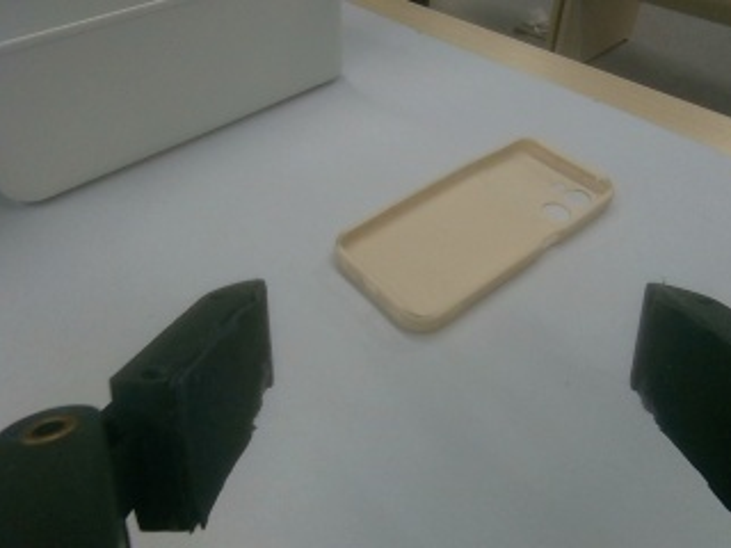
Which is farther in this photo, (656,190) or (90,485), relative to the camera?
(656,190)

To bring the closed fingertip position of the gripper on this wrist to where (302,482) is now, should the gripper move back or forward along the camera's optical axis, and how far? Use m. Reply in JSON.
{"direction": "forward", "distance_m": 0.090}

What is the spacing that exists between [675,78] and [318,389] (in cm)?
207.6

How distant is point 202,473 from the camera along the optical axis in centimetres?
7.1

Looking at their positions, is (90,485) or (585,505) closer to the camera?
(90,485)

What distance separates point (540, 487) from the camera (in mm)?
191

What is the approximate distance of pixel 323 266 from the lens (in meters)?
0.28

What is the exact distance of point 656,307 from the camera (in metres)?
0.08

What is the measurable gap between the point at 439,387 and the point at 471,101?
26.1cm

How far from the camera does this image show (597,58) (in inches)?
74.48

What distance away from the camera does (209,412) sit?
0.243ft

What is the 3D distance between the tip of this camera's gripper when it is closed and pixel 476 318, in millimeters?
143

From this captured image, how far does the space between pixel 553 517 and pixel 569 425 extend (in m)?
0.04

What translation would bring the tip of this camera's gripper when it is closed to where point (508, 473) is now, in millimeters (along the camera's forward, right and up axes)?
(84, 39, -74)

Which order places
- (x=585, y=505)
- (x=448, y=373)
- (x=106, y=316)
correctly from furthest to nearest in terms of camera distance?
(x=106, y=316)
(x=448, y=373)
(x=585, y=505)

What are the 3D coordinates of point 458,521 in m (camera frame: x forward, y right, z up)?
(0.185, 0.035, -0.094)

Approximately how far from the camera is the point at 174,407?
66 mm

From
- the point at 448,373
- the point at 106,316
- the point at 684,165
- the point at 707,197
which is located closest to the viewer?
the point at 448,373

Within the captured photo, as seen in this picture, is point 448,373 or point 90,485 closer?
point 90,485

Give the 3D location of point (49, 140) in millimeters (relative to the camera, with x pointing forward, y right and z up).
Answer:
(310, -187, 79)

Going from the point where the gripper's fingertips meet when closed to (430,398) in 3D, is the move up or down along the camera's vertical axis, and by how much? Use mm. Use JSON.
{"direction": "down", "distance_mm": 49}

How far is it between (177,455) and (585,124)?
0.38 m

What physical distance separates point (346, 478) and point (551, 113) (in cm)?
31.3

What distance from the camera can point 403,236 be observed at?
290 millimetres

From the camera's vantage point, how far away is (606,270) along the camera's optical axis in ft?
0.86

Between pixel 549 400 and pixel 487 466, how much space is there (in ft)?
0.14

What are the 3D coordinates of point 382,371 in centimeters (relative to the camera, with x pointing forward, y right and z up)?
(23.3, 0.9, -4.5)
